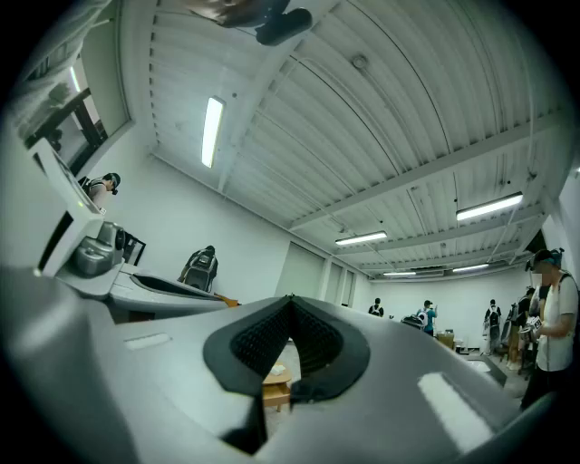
In this picture, how far from the camera is the spot at pixel (251, 296)?
9.2 ft

Measured from the camera, is the spot at pixel (232, 187) farther than the spot at pixel (265, 172)? (Y/N)
Y

For the log: distance between the spot at pixel (188, 188) and the spot at pixel (229, 177)?
3.3 ft

From the camera, how far is the spot at pixel (188, 188)?
8.2 ft

